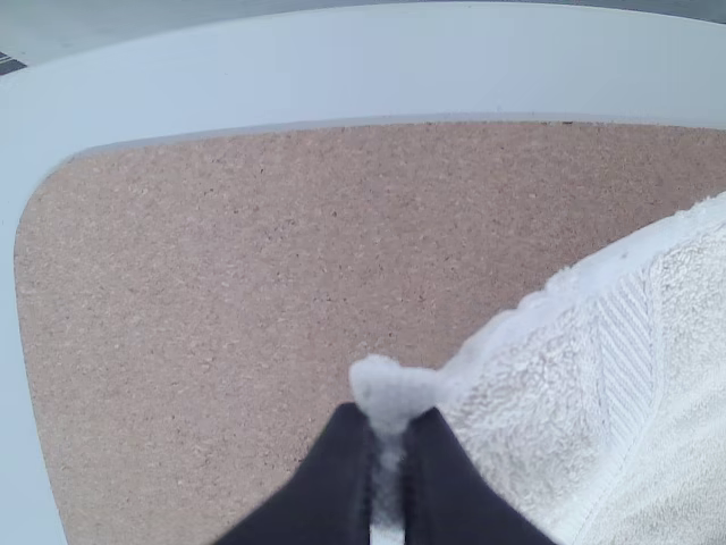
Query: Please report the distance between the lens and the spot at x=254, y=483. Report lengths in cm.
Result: 21.8 cm
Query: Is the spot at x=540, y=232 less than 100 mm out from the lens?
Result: no
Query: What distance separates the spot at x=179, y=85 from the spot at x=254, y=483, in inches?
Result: 5.9 in
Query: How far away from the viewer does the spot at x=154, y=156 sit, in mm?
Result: 208 mm
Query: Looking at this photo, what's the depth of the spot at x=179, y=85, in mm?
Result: 207 mm
